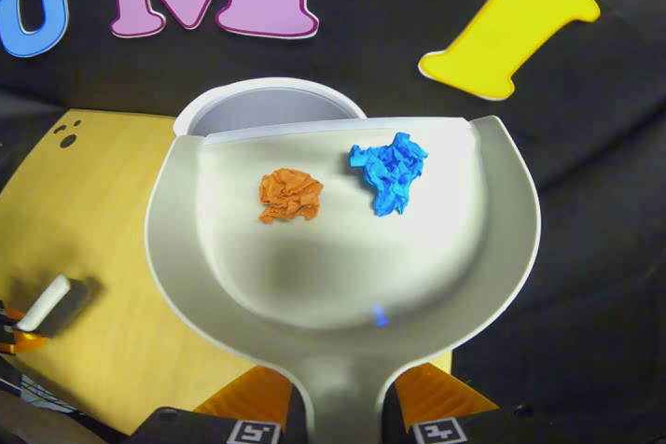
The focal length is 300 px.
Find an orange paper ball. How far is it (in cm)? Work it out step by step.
Position in the image: (290, 195)
Edge pixels: (259, 195), (319, 195)
Size in pixels = 319 - 259 = 60 px
Real size ≈ 3.7 cm
Depth = focal length * real size / size in pixels = 300 * 3.7 / 60 = 18.5 cm
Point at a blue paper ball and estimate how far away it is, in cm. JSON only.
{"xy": [388, 172], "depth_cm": 16.9}
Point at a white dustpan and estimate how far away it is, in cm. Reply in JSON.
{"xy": [339, 276], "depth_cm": 16.3}
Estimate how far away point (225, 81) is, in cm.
31.5
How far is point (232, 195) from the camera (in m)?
0.18
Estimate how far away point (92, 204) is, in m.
0.28
